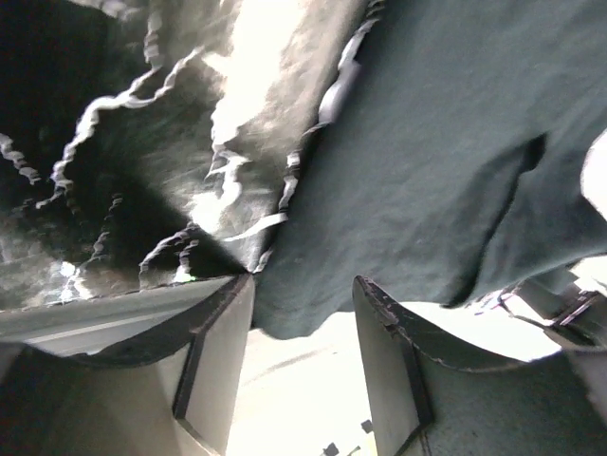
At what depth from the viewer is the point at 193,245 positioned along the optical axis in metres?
0.12

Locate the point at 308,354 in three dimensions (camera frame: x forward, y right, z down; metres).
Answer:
(0.248, 0.003, 0.083)

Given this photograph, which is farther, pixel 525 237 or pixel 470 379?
pixel 525 237

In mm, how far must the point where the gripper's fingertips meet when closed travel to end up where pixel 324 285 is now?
22

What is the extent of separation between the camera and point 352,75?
104 millimetres

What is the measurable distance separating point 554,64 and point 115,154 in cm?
17.3

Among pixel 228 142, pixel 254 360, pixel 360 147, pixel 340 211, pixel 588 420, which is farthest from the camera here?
pixel 254 360

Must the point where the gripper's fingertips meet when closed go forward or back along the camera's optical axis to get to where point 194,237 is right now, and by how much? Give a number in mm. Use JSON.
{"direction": "back", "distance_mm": 33}

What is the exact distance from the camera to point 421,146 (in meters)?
0.14

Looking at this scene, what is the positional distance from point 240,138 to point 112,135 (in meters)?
0.03

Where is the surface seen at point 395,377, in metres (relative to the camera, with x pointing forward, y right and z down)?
(0.079, 0.019, 0.031)

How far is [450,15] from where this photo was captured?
10.2cm

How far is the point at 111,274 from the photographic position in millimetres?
107

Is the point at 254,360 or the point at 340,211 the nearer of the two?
the point at 340,211

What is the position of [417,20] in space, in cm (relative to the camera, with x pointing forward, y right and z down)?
(9.5, 2.9, -5.5)

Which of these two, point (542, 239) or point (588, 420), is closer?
point (588, 420)

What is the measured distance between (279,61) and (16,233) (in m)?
0.07

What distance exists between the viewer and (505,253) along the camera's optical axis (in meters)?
0.23

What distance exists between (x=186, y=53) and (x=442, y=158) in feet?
0.38

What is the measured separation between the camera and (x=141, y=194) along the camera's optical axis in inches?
3.72

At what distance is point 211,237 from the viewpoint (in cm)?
12.0

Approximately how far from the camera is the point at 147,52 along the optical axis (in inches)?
2.84

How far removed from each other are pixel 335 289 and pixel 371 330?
7.1 centimetres

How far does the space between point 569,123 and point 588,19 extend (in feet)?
0.22

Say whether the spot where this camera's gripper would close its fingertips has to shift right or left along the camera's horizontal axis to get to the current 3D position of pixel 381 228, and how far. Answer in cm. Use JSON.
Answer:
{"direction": "right", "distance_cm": 3.7}

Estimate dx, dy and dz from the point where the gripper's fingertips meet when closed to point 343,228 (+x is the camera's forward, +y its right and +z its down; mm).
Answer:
(0, 18, -20)

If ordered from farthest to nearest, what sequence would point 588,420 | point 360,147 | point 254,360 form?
point 254,360, point 360,147, point 588,420
